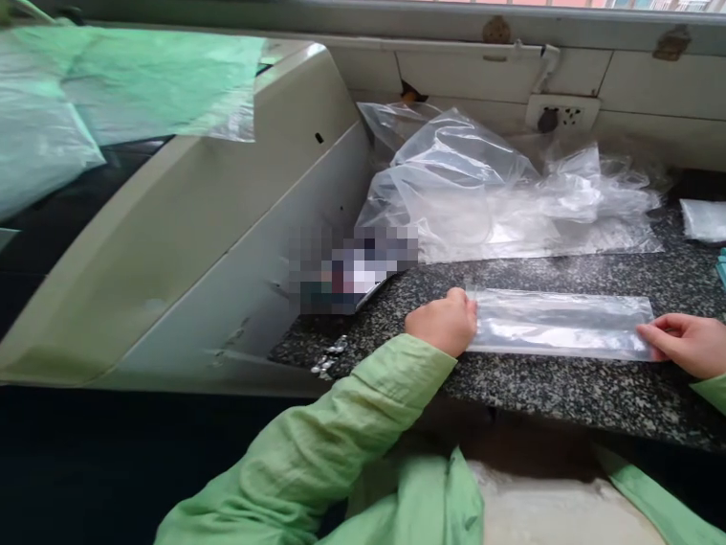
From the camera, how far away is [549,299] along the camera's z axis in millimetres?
309

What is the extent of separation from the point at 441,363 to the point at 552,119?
55.8 cm

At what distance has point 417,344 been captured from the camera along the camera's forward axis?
0.28m

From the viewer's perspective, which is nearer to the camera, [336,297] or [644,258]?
[644,258]

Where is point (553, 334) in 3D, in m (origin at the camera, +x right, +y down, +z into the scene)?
(0.199, 0.090, 0.280)

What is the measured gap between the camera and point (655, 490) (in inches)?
7.04

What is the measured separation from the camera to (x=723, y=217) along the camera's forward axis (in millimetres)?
289

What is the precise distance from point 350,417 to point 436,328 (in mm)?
117

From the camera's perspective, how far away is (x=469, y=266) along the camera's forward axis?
0.40 m

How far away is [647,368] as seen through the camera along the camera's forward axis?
9.28 inches

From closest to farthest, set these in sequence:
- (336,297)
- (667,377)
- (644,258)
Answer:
(667,377) → (644,258) → (336,297)

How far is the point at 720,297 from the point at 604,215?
8.59 inches

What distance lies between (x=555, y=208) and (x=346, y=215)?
34.5 centimetres

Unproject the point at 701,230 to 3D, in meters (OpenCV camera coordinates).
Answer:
(0.456, -0.082, 0.290)

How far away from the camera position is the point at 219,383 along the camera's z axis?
43.6 centimetres

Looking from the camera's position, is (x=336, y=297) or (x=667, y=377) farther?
(x=336, y=297)

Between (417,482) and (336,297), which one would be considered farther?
(336,297)

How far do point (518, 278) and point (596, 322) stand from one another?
0.12 meters

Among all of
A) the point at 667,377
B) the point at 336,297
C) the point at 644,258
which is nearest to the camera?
the point at 667,377

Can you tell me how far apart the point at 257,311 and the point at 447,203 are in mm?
332

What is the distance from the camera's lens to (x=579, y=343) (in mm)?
269

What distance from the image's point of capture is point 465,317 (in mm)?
288

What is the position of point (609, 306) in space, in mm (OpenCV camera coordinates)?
(271, 51, 272)
